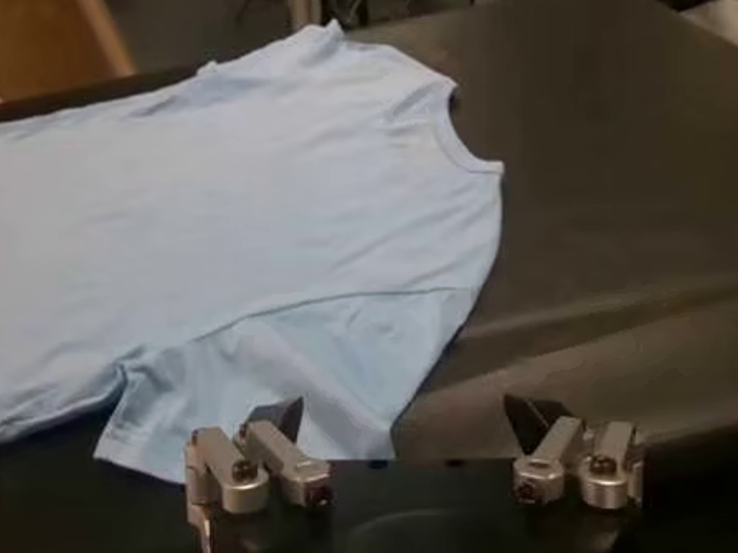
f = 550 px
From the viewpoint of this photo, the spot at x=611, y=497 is 14.2 centimetres away.
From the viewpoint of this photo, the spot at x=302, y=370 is 28.3 centimetres away.
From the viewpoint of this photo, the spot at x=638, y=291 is 29.1 centimetres away.
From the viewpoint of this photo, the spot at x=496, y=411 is 25.8 centimetres away.
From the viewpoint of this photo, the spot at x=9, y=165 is 53.5 centimetres away.
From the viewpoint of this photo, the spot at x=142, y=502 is 25.9 centimetres away.
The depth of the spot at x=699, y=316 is 27.3 centimetres.
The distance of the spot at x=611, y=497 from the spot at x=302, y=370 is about 17.2 centimetres.
